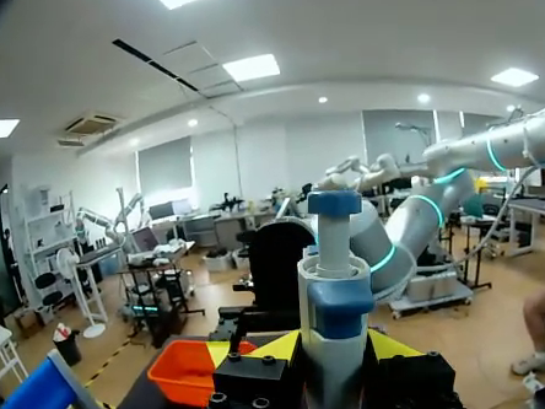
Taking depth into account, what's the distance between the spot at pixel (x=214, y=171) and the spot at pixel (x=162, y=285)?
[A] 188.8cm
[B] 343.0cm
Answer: [B]
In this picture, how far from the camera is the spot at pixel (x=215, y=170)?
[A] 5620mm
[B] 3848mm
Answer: [A]
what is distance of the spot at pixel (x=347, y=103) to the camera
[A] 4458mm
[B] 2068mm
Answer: [A]
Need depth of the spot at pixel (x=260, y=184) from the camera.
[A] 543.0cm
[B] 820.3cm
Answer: [A]
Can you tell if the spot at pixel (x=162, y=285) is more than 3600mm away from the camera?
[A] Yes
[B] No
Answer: [B]
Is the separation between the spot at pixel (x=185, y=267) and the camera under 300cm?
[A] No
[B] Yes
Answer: [A]
